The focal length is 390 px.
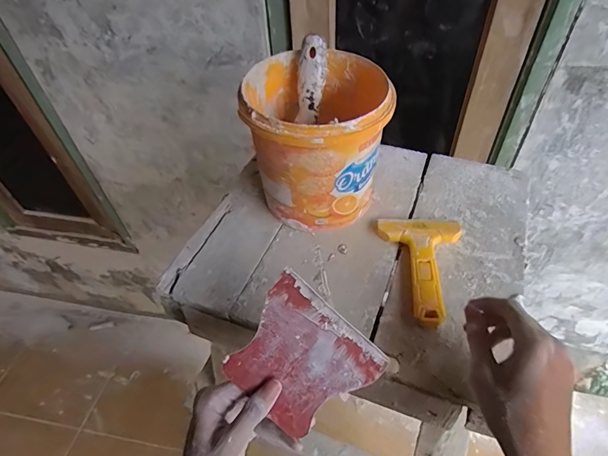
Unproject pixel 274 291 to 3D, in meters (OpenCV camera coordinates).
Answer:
(-0.025, 0.056, 0.351)

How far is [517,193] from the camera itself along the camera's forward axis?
0.512 m

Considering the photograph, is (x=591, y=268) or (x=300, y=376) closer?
(x=300, y=376)

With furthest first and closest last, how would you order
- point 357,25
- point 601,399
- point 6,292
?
1. point 6,292
2. point 601,399
3. point 357,25

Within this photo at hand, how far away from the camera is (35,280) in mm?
1596

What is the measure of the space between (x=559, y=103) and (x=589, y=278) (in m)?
0.528

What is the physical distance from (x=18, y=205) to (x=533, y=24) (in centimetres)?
141.3

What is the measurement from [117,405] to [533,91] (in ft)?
5.219

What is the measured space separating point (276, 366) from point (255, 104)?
30.0 centimetres

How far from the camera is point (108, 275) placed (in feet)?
4.757

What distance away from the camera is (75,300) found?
1.655 metres

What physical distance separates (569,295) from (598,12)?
0.728m

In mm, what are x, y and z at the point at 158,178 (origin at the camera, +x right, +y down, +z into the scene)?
(-374, -128, 1053)

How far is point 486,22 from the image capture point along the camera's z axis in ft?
1.933

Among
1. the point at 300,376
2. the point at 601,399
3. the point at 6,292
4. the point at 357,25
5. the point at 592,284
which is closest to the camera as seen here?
the point at 300,376

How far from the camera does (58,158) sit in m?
1.080

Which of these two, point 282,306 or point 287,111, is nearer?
point 282,306

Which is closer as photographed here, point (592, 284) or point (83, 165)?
point (592, 284)

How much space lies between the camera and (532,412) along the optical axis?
267mm

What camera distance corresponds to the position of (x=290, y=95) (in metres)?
0.507

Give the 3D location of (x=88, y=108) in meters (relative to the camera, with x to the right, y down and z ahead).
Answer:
(-0.474, -0.265, 0.915)

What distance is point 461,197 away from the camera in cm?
52.0

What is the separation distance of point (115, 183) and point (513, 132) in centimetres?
99.2
